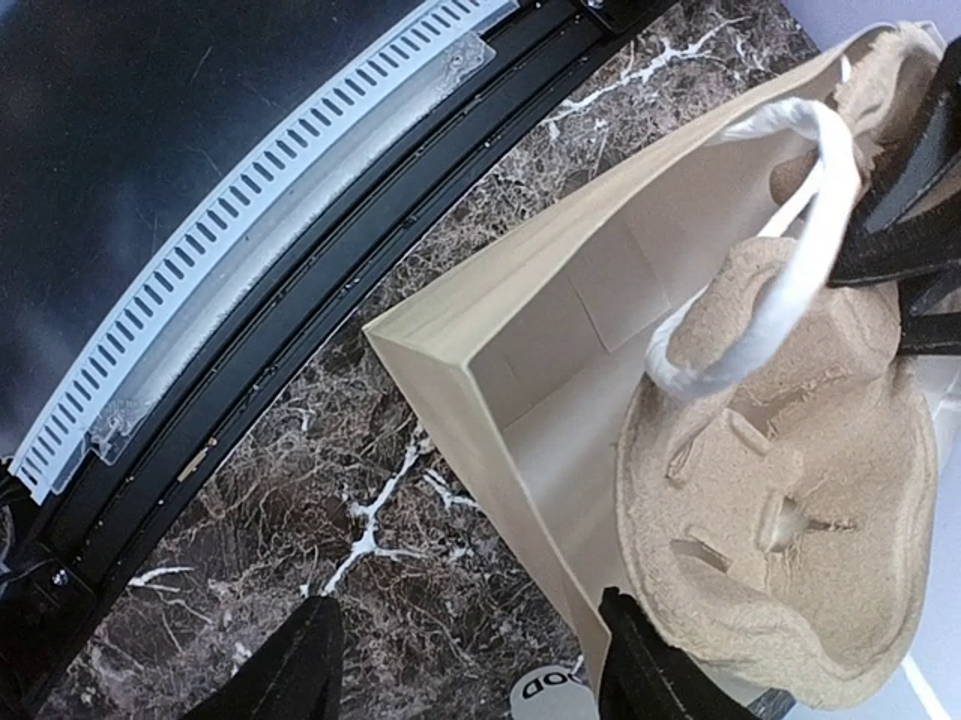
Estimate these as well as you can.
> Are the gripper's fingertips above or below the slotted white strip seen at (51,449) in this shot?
below
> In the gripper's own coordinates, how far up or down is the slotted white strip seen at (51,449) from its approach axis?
down: 9.2 cm
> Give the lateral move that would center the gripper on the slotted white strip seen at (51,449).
left: 29.9 cm
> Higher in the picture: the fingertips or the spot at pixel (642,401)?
the spot at pixel (642,401)
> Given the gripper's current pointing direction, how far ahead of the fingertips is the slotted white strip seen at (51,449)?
16.5 cm
